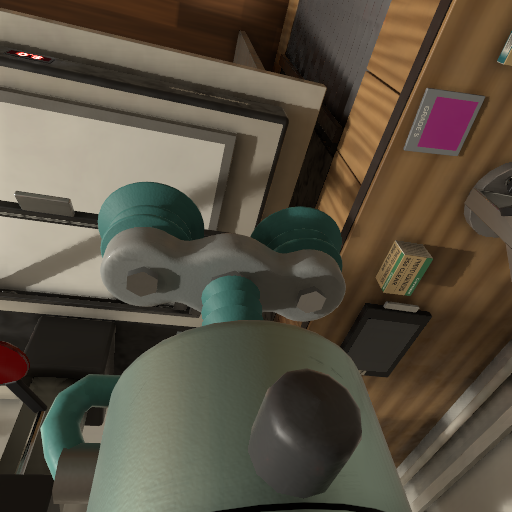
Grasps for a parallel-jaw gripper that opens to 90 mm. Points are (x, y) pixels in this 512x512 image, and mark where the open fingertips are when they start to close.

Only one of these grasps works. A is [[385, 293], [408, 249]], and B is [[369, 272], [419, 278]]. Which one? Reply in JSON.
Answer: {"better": "B", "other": "finger_hits_object"}

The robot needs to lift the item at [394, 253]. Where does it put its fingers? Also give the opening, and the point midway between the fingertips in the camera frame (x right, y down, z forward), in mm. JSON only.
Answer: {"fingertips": [[375, 285], [398, 238]], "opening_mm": 86, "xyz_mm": [189, 10, 580]}

